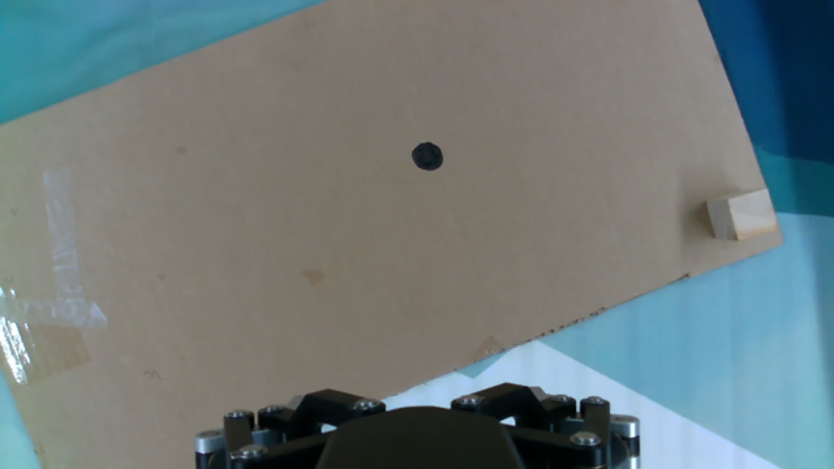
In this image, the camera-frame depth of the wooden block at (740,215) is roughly 0.417 meters.
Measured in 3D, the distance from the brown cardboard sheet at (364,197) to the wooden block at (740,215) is 0.270 meters.
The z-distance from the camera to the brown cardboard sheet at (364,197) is 0.442 meters.
